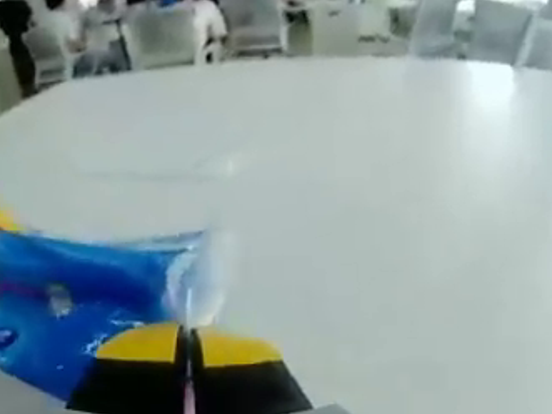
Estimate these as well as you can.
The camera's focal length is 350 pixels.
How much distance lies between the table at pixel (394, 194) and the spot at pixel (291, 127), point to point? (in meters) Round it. Approximately 0.21 meters.
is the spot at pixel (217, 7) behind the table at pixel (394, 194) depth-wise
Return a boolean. True
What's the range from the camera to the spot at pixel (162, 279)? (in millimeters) About 129 millimeters.
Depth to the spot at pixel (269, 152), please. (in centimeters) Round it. Somewhere near 43 centimeters.
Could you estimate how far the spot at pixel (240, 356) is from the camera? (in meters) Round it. Maybe 0.09 meters.
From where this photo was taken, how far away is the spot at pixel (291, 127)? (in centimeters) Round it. 49 centimeters, roughly.
